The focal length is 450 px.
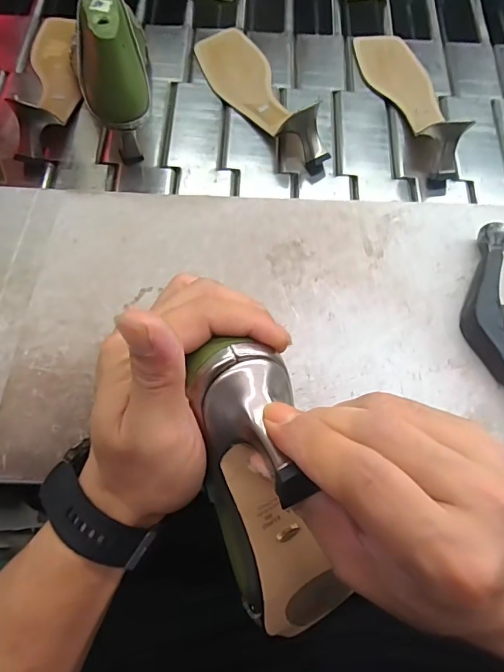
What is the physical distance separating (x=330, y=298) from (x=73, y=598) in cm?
26.8

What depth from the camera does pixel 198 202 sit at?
0.397 metres

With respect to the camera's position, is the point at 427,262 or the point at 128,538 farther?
the point at 427,262

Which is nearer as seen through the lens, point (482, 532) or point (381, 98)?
point (482, 532)

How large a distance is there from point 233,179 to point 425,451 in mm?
385

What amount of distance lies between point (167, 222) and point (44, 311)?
0.124m

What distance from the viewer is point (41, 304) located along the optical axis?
13.91 inches

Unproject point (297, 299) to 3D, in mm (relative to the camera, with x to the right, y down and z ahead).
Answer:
(37, -30, 369)

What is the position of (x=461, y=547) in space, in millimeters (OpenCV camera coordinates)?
(70, 70, 149)

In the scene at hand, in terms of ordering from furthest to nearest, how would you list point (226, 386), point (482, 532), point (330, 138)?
point (330, 138), point (226, 386), point (482, 532)

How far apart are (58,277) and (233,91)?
0.311 m

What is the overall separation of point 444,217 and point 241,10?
1.344 feet

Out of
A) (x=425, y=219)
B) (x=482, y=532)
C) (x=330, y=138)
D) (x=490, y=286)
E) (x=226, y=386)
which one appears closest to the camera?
(x=482, y=532)

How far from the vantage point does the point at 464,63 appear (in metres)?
0.556

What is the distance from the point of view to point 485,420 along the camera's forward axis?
33.9cm

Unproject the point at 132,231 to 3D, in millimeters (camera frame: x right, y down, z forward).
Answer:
(-101, -89, 377)

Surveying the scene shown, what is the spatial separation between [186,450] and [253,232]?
241mm

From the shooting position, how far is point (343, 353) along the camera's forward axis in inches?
14.01

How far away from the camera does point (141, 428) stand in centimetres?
18.7

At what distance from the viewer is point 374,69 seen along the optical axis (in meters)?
0.541

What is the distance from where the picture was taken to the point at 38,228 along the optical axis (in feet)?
1.242

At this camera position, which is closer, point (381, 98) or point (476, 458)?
point (476, 458)

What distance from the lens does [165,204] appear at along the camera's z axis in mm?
391
